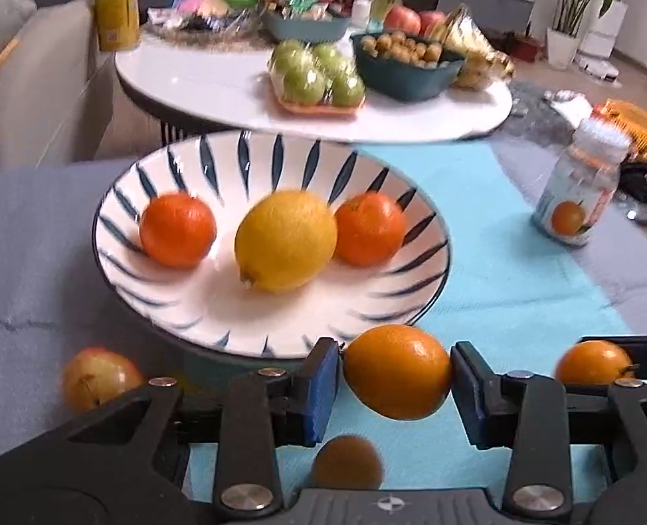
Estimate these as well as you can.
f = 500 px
Quick one: depth of the striped bowl at 125,270, in centimeters? No need to be exact.
Answer: About 23 cm.
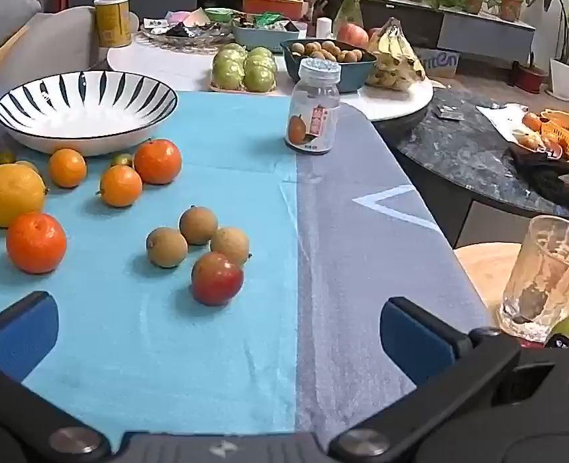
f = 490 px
Quick one: depth of the red fruit at 217,278, in centimeters? No need to be exact.
Answer: About 29 cm.
